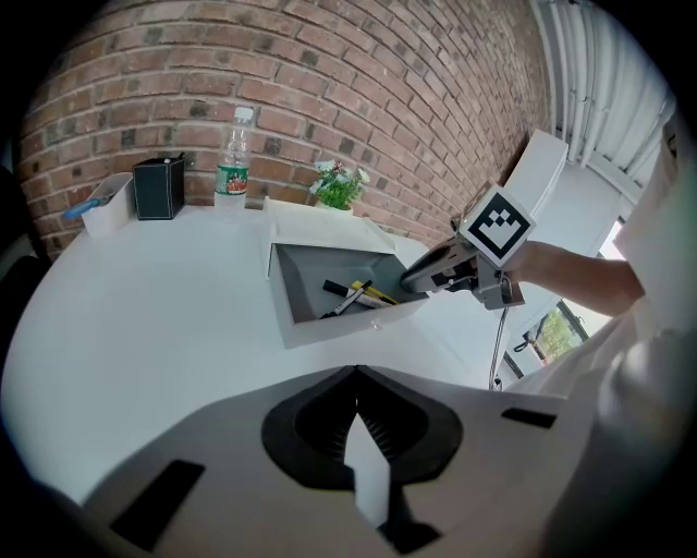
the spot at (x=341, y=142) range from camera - 376 mm
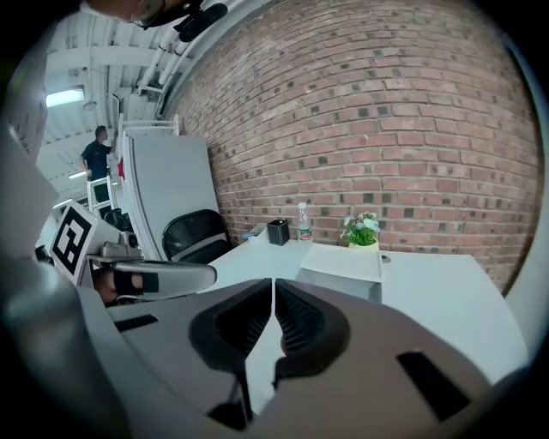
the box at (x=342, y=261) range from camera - 369 mm
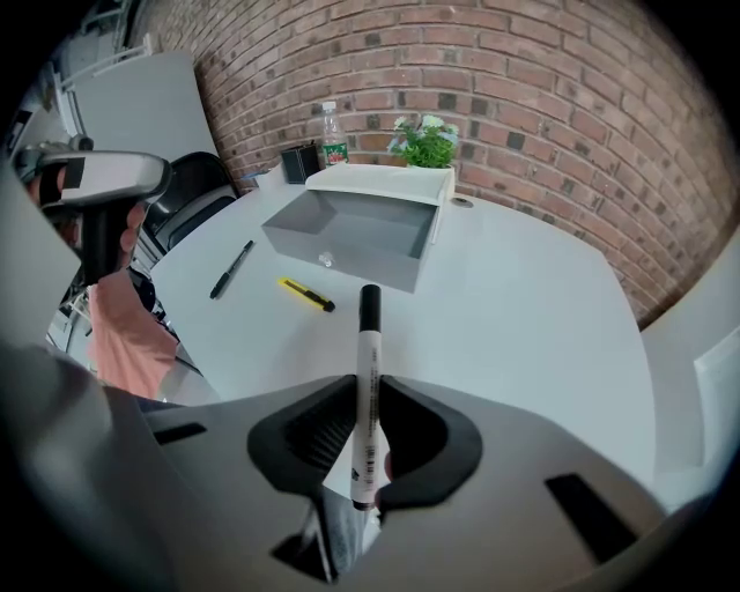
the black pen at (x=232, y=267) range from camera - 255 mm
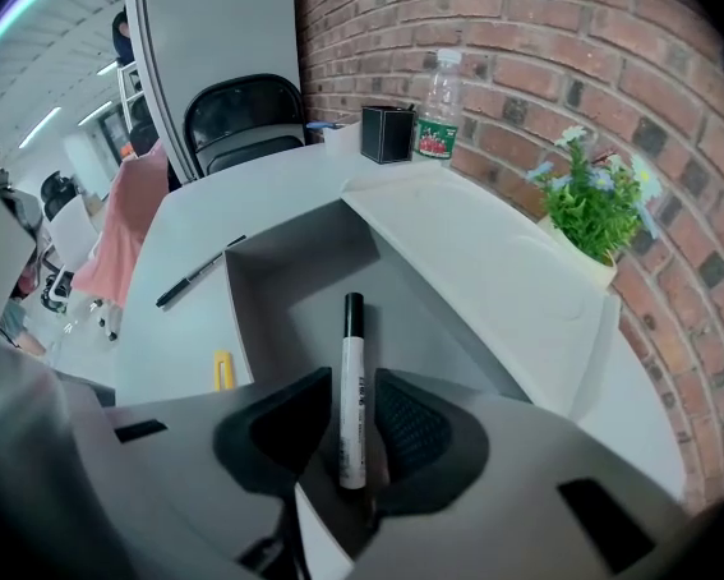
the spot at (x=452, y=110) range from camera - 196 mm
